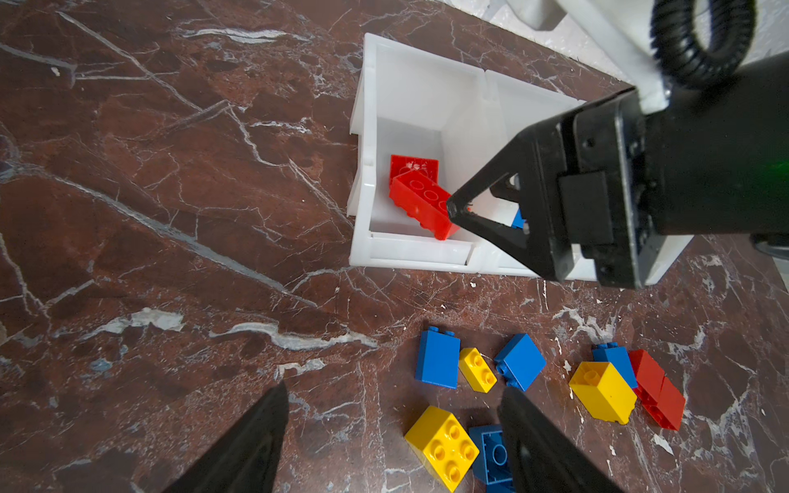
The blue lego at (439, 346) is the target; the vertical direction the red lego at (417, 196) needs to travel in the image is down.
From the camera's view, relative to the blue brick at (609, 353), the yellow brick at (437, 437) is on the left.
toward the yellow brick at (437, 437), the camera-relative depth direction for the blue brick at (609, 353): closer
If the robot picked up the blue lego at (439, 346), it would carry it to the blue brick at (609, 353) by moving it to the right in the frame.
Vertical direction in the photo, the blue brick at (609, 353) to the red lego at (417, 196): up.
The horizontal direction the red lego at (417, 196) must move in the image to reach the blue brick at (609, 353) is right.
